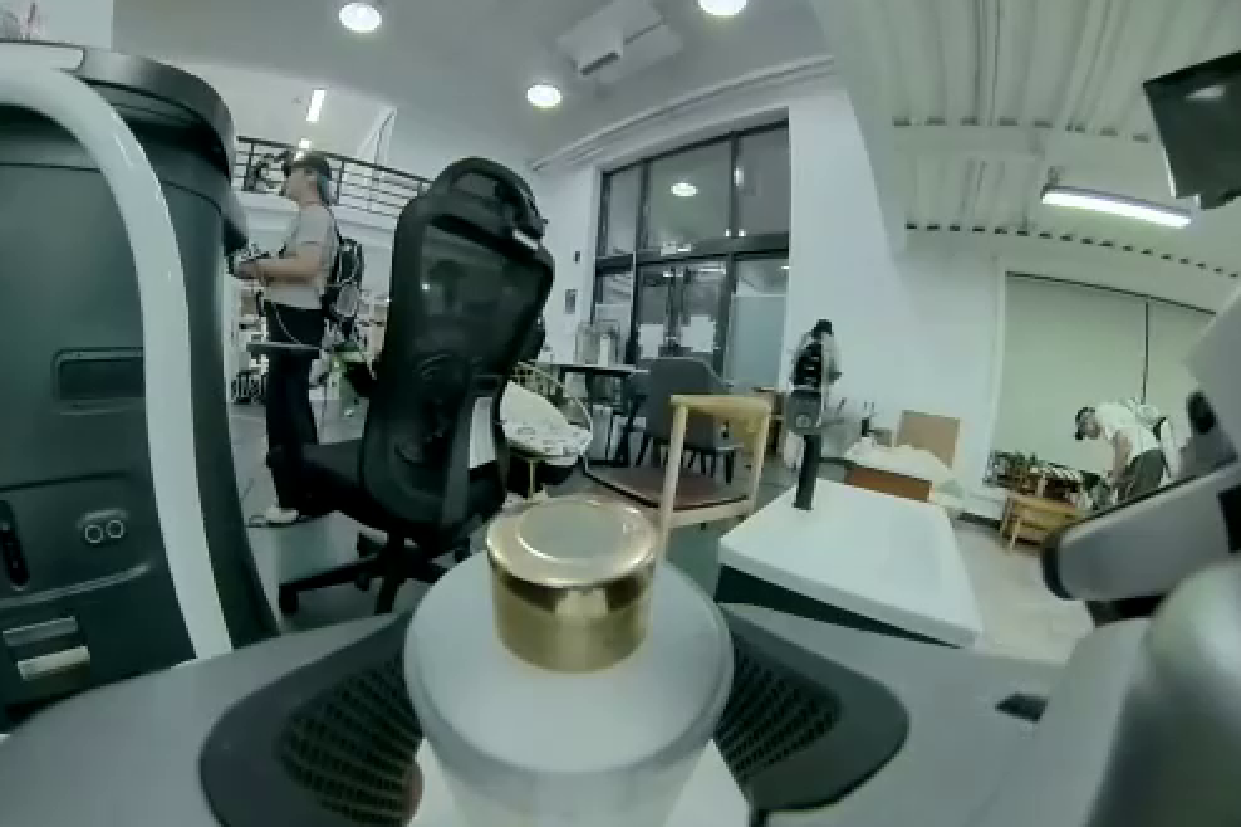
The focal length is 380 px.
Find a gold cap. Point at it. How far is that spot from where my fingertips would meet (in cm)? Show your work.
Where the fingertips would meet: at (595, 605), depth ≈ 11.0 cm
Gold cap: at (576, 559), depth ≈ 5.4 cm
Ahead = object depth - fingertip depth = 5.4 - 11.0 = -5.6 cm
Right of the fingertips ≈ -0.7 cm
Down from the fingertips ≈ -3.4 cm
Straight-line distance = √(ahead² + right² + down²) = √((-5.6)² + (-0.7)² + (-3.4)²) = 6.6 cm
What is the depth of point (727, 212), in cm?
451.6
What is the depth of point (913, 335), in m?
3.010
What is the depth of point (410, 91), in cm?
413.6
